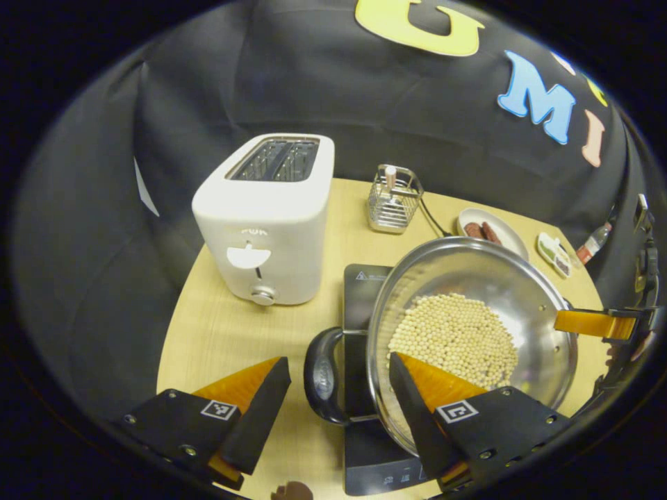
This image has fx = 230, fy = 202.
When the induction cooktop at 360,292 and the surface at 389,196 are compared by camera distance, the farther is the surface at 389,196.
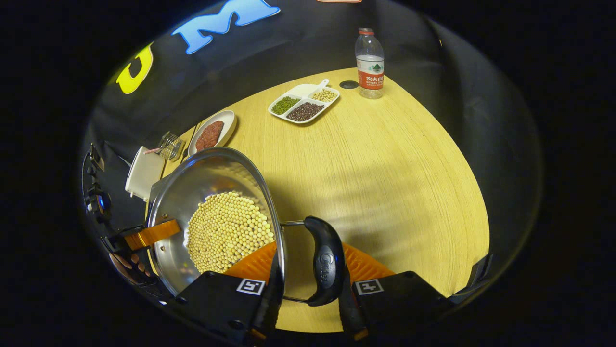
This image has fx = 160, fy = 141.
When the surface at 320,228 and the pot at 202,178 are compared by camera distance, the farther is the pot at 202,178.
